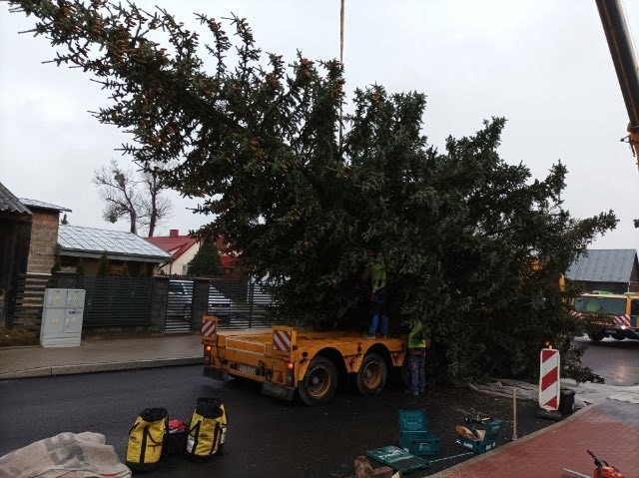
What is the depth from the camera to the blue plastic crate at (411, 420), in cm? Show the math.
Opposite edges: (398, 420), (427, 420)
Actual size across the view: about 34.5 cm
Size in the image = 427 - 398 = 29 px
Focal length: about 490 px
Distance from the camera = focal length * actual size / size in the image = 490 * 34.5 / 29 = 582.9 cm
